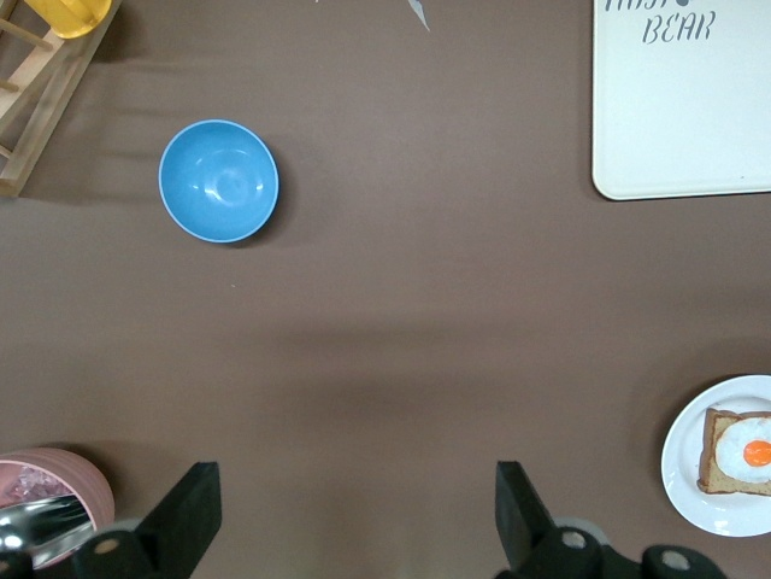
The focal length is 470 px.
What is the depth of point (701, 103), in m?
0.55
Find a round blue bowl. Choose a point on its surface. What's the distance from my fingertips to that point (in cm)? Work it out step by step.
Where the fingertips would meet: at (360, 471), depth ≈ 16.4 cm
Round blue bowl: at (219, 181), depth ≈ 56.2 cm
Forward = object depth - fingertip depth = 56.2 - 16.4 = 39.8 cm
Right of the fingertips ≈ -19.4 cm
Down from the fingertips ≈ -19.9 cm
Straight-line distance = √(forward² + right² + down²) = √(39.8² + (-19.4)² + (-19.9)²) = 48.5 cm
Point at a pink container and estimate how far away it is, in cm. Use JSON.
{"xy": [54, 495], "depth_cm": 59.2}
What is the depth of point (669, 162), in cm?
56.2
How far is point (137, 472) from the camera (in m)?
0.63
